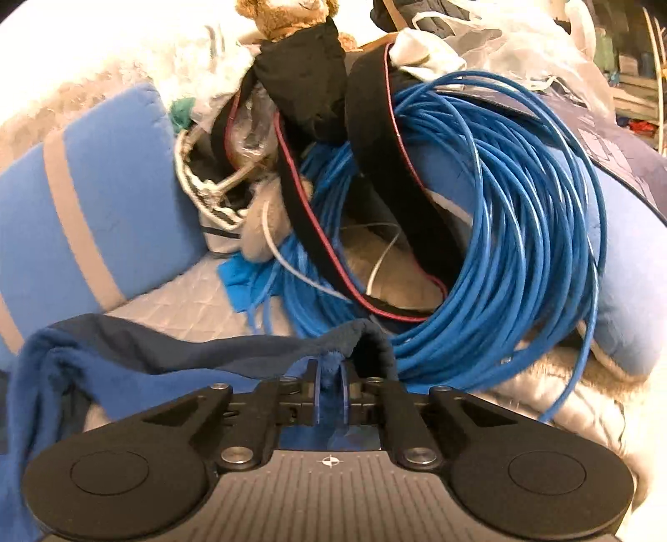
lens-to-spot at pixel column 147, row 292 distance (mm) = 418
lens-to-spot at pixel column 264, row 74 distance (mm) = 329
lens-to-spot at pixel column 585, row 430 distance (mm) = 143
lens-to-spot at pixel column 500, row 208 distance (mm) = 175
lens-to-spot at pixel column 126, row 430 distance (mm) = 58
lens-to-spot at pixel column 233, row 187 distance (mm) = 387
